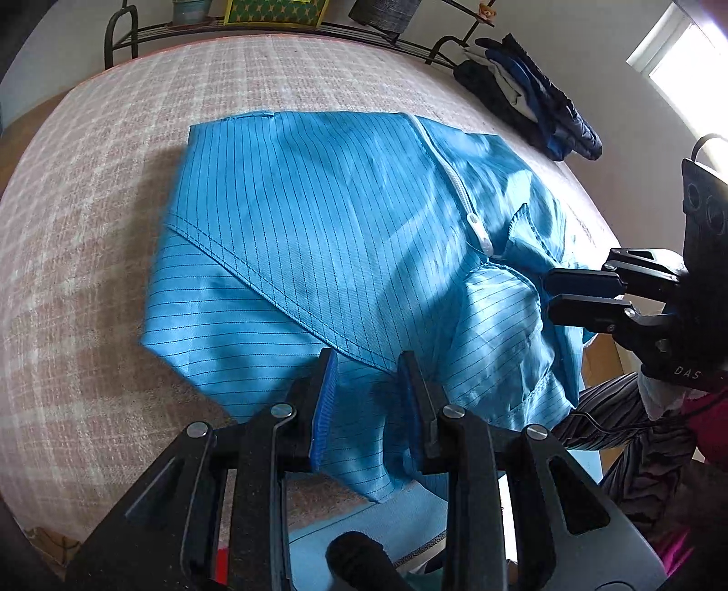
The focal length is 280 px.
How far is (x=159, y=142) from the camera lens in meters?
0.171

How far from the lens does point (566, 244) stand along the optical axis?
20.7 cm

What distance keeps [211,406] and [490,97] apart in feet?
2.230

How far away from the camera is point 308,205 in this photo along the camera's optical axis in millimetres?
141

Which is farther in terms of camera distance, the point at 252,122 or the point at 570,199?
the point at 570,199

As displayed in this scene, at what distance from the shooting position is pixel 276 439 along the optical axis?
61 millimetres

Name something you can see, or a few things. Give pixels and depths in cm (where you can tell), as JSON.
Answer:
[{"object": "checked bedspread", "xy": [113, 227]}, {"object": "metal rack", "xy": [334, 33]}, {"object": "white zipper", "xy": [475, 222], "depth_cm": 17.4}, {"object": "blue pinstriped garment", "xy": [345, 254], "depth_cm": 13.6}]

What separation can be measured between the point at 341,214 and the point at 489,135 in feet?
0.854

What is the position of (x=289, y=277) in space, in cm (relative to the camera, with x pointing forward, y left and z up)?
(12.2, 3.3, 0.5)

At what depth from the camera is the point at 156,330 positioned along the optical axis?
91mm

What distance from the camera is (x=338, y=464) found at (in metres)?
0.095

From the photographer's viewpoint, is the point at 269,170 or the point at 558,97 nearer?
the point at 269,170

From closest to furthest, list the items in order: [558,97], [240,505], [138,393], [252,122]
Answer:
[240,505] → [138,393] → [252,122] → [558,97]

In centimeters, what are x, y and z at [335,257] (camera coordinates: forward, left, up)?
(13.3, 1.4, 1.5)

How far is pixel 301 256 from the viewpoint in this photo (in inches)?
5.01

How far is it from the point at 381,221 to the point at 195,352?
115 millimetres

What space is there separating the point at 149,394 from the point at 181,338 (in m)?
0.055

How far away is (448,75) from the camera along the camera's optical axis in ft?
1.688
